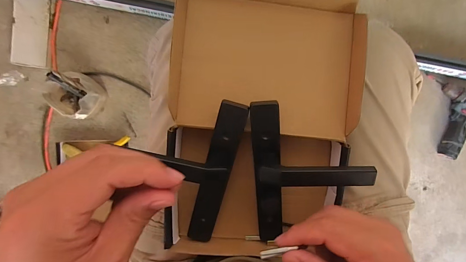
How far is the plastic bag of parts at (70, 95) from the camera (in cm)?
76.2
